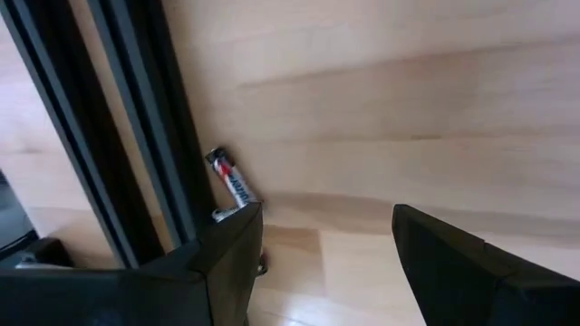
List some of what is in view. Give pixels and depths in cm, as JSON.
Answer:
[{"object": "black frame rail", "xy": [145, 118], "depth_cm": 14.0}, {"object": "stray battery", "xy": [230, 184], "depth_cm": 15.3}]

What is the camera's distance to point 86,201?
0.21m

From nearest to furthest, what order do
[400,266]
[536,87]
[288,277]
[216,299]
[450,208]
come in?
1. [216,299]
2. [536,87]
3. [450,208]
4. [400,266]
5. [288,277]

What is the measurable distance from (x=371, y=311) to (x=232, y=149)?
118 millimetres

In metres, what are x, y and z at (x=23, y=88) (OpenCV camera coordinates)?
(-0.168, -0.049, 0.181)

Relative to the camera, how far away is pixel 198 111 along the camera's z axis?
0.484 ft

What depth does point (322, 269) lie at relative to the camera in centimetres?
16.3

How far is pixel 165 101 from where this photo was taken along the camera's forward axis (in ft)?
0.45

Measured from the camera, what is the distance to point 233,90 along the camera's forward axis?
0.447 ft

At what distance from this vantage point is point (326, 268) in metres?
0.16

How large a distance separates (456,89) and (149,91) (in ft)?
0.42

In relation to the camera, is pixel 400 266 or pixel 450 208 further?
pixel 400 266

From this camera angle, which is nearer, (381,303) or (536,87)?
(536,87)

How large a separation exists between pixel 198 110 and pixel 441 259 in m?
0.12

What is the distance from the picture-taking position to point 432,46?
104 mm

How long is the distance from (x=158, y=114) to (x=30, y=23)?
7.5cm

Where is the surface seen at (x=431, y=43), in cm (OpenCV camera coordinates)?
(5.0, -4.4, 10.3)

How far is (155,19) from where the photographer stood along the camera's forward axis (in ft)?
0.42
